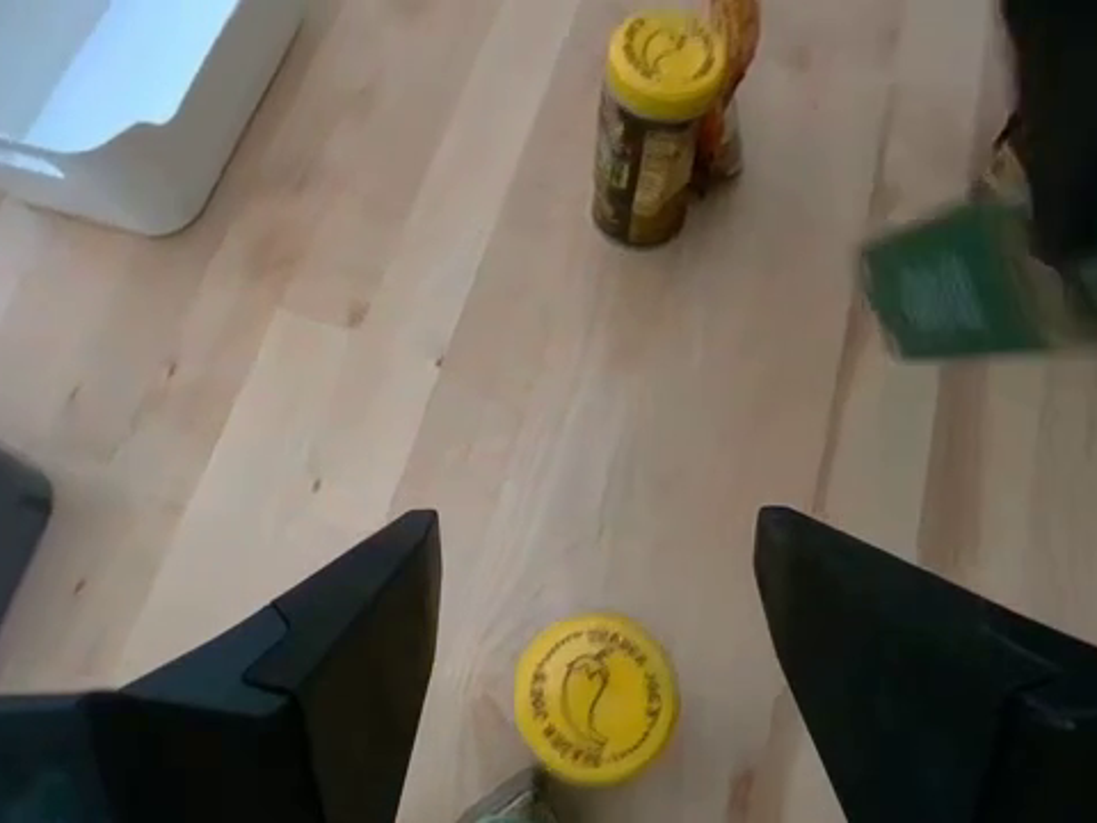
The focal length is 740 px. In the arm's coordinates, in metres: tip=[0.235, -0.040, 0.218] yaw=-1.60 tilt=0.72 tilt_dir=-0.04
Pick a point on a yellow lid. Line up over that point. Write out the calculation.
Yellow lid: at (597, 677)
Going straight down, the gripper lands at: (549, 629)
Gap right in the picture: about 0.013 m
Gap up in the picture: about -0.015 m
Picture right, in the arm's axes = (cos(yaw), sin(yaw)) = (cos(-1.60), sin(-1.60)) = (-0.029, -1.000)
Picture up, in the arm's axes = (-sin(yaw), cos(yaw)) = (1.000, -0.029)
Move = gap right * picture right + gap up * picture up = 0.013 * (-0.029, -1.000) + (-0.015) * (1.000, -0.029) = (-0.015, -0.013) m
New position = tip + move = (0.235, -0.040) + (-0.015, -0.013) = (0.220, -0.053) m
Length of the move = sqrt((-0.015)^2 + (-0.013)^2) = 0.01985 m
Lined up before moving (within 0.02 m)? 0.01985 < 0.02, so yes
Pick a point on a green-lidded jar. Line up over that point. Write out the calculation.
Green-lidded jar: at (1034, 316)
Going straight down, the gripper lands at: (549, 629)
Gap right in the picture: about 0.101 m
Gap up in the picture: about 0.056 m
Picture right, in the arm's axes = (cos(yaw), sin(yaw)) = (cos(-1.60), sin(-1.60)) = (-0.029, -1.000)
Picture up, in the arm's axes = (-sin(yaw), cos(yaw)) = (1.000, -0.029)
Move = gap right * picture right + gap up * picture up = 0.101 * (-0.029, -1.000) + 0.056 * (1.000, -0.029) = (0.053, -0.103) m
New position = tip + move = (0.235, -0.040) + (0.053, -0.103) = (0.288, -0.143) m
Length of the move = sqrt(0.053^2 + (-0.103)^2) = 0.116 m
Lined up before moving (within 0.02 m)? 0.116 >= 0.02, so no
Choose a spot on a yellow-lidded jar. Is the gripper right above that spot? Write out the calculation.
Yellow-lidded jar: at (668, 53)
Going straight down, the gripper lands at: (549, 629)
Gap right in the picture: about 0.050 m
Gap up in the picture: about 0.221 m
Picture right, in the arm's axes = (cos(yaw), sin(yaw)) = (cos(-1.60), sin(-1.60)) = (-0.029, -1.000)
Picture up, in the arm's axes = (-sin(yaw), cos(yaw)) = (1.000, -0.029)
Move = gap right * picture right + gap up * picture up = 0.050 * (-0.029, -1.000) + 0.221 * (1.000, -0.029) = (0.220, -0.056) m
New position = tip + move = (0.235, -0.040) + (0.220, -0.056) = (0.455, -0.096) m
Length of the move = sqrt(0.220^2 + (-0.056)^2) = 0.227 m
Lined up (within 0.02 m)? 0.227 >= 0.02, so no
